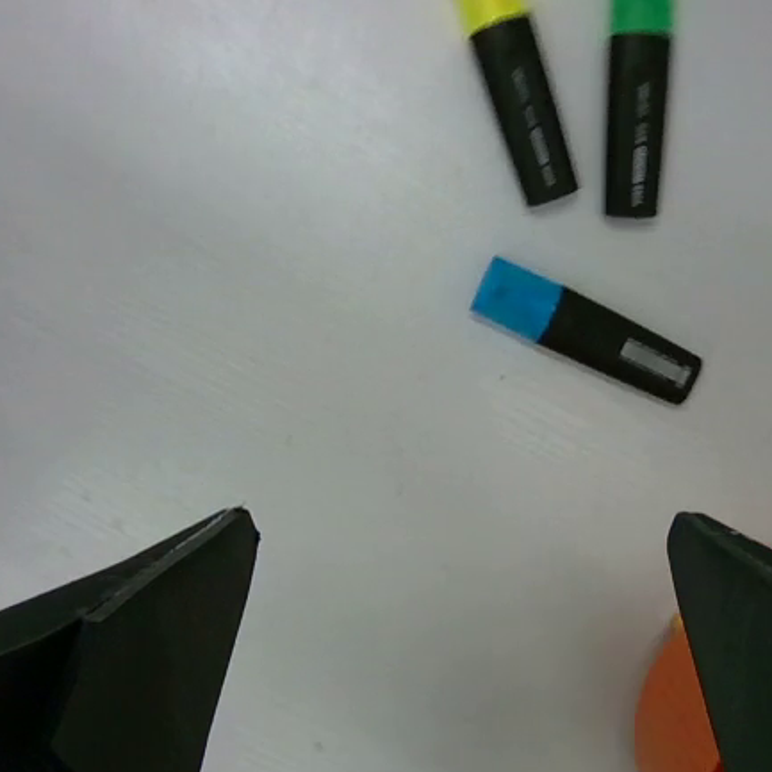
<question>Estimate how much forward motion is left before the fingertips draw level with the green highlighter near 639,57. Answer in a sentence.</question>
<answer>For the fingertips to be even with the green highlighter near 639,57, the arm must advance 0.222 meters.</answer>
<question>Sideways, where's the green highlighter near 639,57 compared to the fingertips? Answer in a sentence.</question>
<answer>The TCP must translate sideways to align with the green highlighter near 639,57, by 0.073 meters right.</answer>
